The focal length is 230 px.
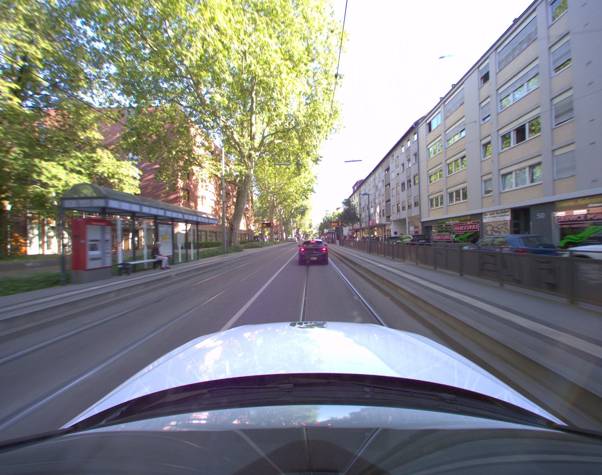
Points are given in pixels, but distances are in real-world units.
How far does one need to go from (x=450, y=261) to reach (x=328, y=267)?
543cm

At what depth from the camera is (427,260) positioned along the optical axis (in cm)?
883

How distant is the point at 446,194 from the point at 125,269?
25.5 m

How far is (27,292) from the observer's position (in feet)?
18.8

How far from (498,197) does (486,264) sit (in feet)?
46.3

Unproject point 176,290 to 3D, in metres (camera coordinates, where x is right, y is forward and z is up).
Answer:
(-3.98, 6.98, -1.67)

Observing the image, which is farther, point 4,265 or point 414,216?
point 414,216

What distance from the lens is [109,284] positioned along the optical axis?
630cm

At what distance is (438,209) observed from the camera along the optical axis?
23829mm

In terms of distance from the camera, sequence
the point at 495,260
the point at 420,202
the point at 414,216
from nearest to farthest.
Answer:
the point at 495,260, the point at 420,202, the point at 414,216

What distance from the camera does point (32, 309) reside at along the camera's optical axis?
4.03 m

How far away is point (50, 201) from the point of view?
13.7m

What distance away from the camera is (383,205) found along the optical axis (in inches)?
1654

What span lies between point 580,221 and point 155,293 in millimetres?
18996

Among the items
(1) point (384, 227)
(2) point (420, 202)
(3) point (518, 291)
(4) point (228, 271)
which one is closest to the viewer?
(3) point (518, 291)

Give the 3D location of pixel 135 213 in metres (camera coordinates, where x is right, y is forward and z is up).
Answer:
(-6.99, 9.28, 0.90)

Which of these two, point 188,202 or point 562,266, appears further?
point 188,202

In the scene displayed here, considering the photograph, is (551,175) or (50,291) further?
(551,175)

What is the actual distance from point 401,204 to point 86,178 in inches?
1357

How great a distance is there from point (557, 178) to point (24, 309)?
21.1 meters

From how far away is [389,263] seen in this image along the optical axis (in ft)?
33.5

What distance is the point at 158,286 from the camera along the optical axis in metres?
7.07

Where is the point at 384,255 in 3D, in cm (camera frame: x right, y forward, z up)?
(495, 1399, -121)
